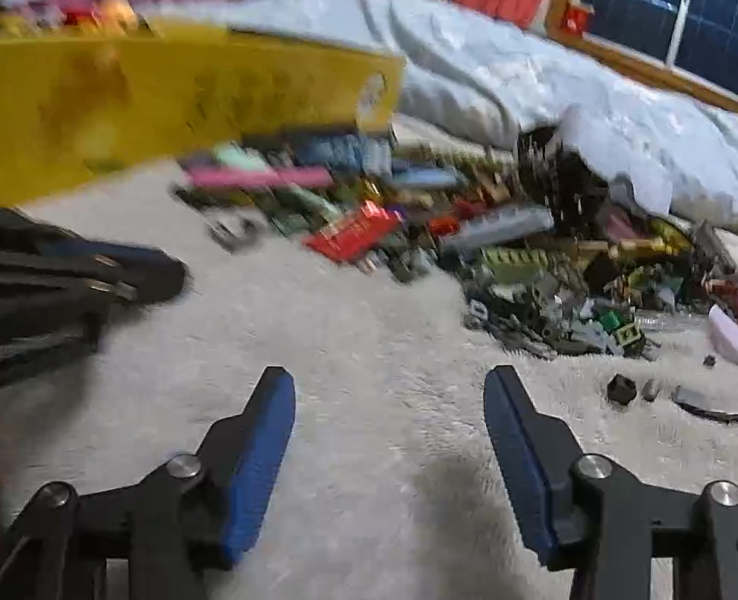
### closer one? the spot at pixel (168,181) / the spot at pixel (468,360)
Should be the spot at pixel (468,360).

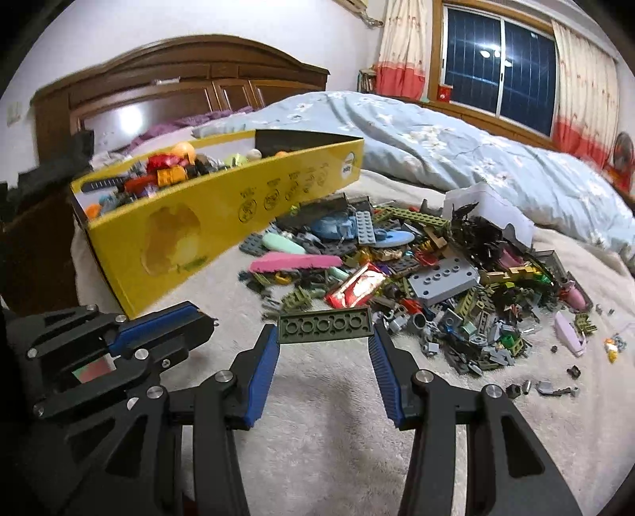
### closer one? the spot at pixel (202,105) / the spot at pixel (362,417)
Should be the spot at pixel (362,417).

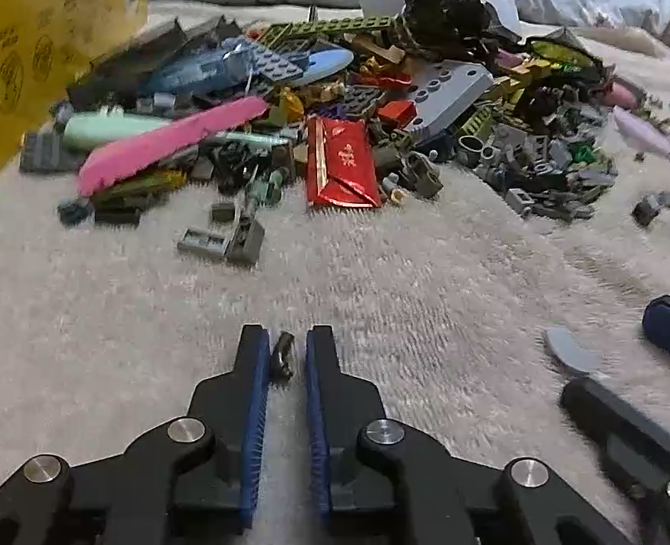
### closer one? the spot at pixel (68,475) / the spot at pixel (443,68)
Should be the spot at pixel (68,475).

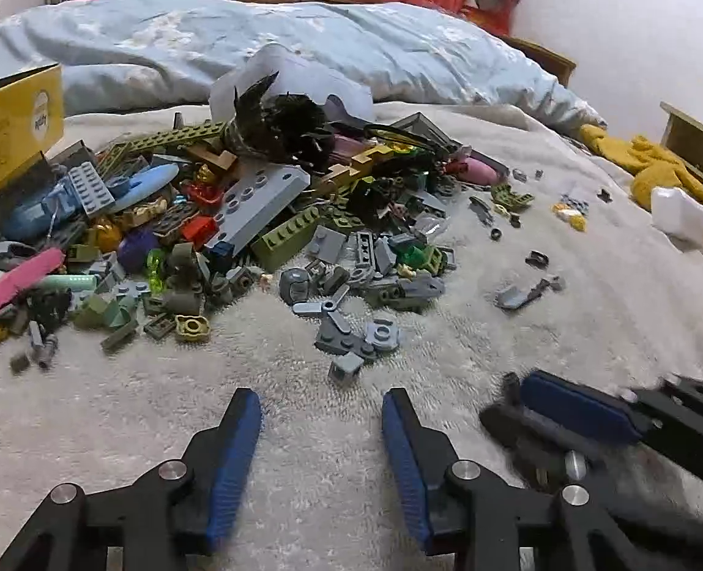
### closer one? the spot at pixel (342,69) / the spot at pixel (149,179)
Should be the spot at pixel (149,179).

